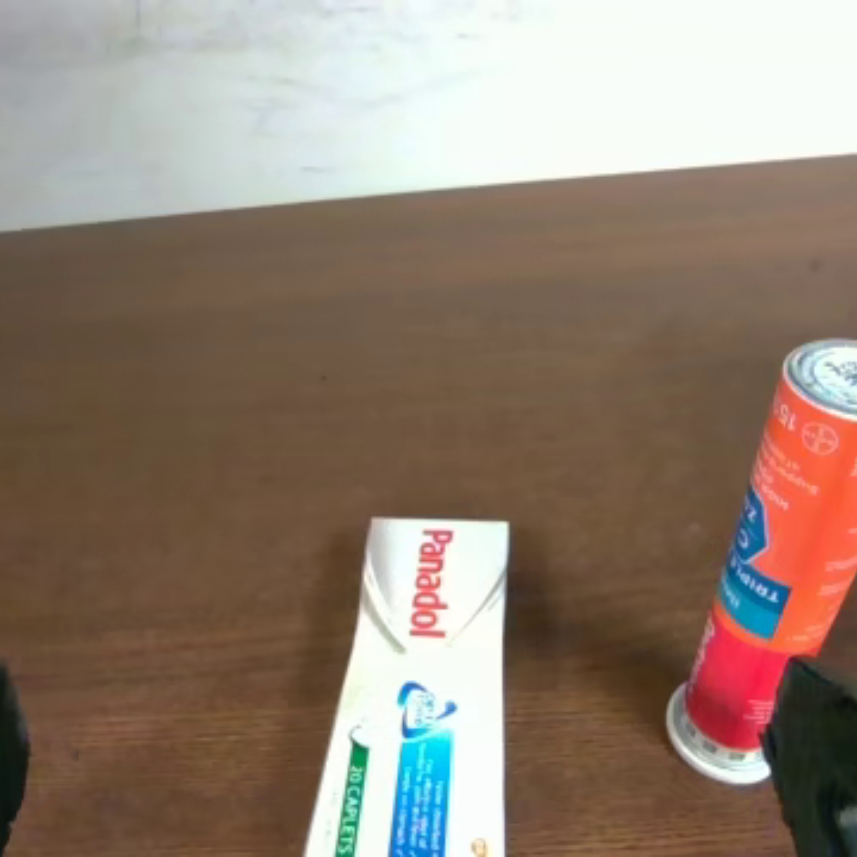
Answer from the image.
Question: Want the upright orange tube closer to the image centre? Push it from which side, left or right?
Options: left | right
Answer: right

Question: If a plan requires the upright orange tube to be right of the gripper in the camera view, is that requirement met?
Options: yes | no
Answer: yes

